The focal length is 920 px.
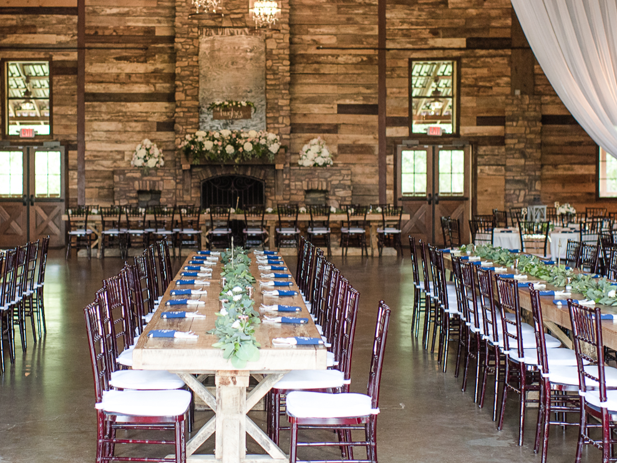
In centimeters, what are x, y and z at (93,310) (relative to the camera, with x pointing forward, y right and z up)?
(443, -104, -38)

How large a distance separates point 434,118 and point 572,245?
24.1 ft

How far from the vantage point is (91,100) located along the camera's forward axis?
17589 mm

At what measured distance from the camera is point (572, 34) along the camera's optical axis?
29.8ft

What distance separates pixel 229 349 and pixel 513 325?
2738 millimetres

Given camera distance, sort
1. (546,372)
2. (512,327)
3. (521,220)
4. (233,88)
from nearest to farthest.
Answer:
(546,372) → (512,327) → (521,220) → (233,88)

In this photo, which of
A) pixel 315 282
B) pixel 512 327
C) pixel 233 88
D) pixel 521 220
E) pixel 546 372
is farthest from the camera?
pixel 233 88

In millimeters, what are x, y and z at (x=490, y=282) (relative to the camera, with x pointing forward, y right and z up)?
(6142, 1177, -331)

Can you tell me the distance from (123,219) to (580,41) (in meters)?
9.11

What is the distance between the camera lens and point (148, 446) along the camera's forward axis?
5.21m

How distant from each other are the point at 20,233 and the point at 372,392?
14544mm

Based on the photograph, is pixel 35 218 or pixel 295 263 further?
pixel 35 218

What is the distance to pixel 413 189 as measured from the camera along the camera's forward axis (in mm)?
18497

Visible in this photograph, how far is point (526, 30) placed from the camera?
9227 millimetres

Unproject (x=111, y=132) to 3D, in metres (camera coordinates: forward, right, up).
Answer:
(17.65, -3.83, 1.92)

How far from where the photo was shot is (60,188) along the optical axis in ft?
58.2

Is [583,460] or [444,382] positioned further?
[444,382]

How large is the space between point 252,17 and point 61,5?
484cm

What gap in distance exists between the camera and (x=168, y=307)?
559 cm

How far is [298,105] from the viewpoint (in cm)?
1794

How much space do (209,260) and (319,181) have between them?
30.9ft

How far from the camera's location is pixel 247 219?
15920mm

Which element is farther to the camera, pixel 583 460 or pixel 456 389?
pixel 456 389
